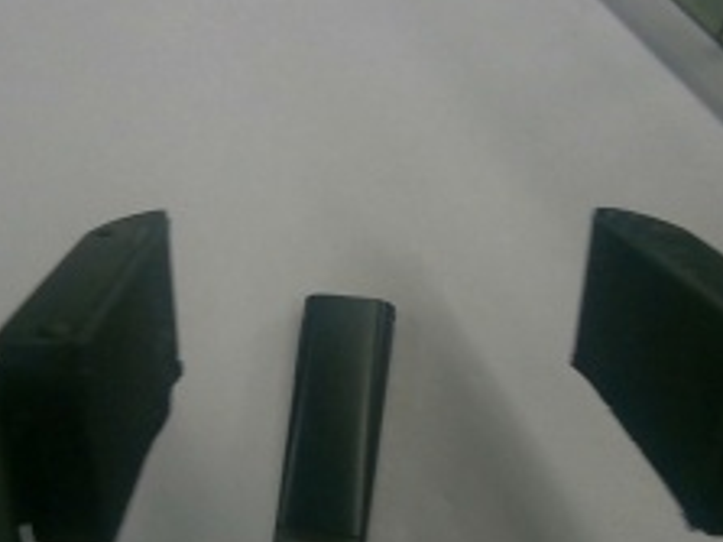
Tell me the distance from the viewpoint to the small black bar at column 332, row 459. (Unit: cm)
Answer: 12.8 cm
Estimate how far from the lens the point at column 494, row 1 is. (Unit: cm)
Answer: 17.9 cm
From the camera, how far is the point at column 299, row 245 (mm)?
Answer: 155 mm
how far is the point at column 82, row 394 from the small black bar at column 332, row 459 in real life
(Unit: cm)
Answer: 6.7 cm
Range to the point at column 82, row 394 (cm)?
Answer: 6.8 cm
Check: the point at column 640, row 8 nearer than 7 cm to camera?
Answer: No
